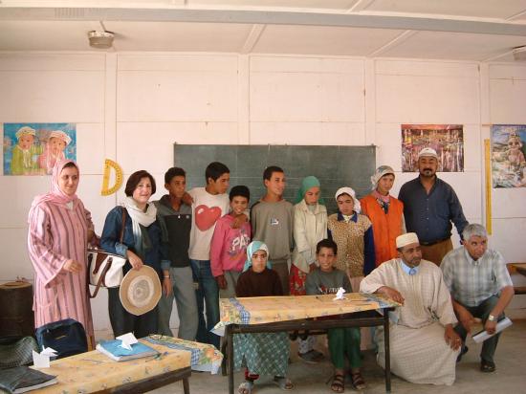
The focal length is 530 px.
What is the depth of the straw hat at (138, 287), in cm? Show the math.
Endpoints: (142, 265), (142, 315)
Physical size ≈ 34.7 cm
Apparent size = 315 - 265 = 50 px
Depth = focal length × physical size / apparent size = 530 × 34.7 / 50 = 367.8 cm
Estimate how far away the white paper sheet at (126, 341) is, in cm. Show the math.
Endpoints: (119, 336), (130, 349)
Physical size ≈ 9.5 cm
Apparent size = √((130 - 119)² + (349 - 336)²) = 17 px
Depth = focal length × physical size / apparent size = 530 × 9.5 / 17 = 296.2 cm
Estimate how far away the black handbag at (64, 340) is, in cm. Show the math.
Endpoints: (37, 345), (85, 332)
Physical size ≈ 30.6 cm
Apparent size = √((85 - 37)² + (345 - 332)²) = 50 px
Depth = focal length × physical size / apparent size = 530 × 30.6 / 50 = 324.4 cm
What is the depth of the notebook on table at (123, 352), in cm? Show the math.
Endpoints: (96, 347), (158, 353)
Physical size ≈ 32.0 cm
Apparent size = √((158 - 96)² + (353 - 347)²) = 62 px
Depth = focal length × physical size / apparent size = 530 × 32.0 / 62 = 273.5 cm
